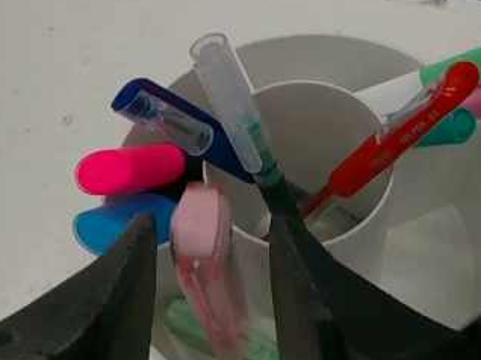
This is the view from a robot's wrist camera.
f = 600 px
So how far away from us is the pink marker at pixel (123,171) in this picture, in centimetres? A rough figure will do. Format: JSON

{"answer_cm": 20}

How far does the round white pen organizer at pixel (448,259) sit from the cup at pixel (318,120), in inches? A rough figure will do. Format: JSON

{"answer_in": 4}

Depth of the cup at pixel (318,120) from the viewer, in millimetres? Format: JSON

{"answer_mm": 214}

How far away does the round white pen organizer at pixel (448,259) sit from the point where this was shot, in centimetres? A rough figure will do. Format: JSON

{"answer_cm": 27}

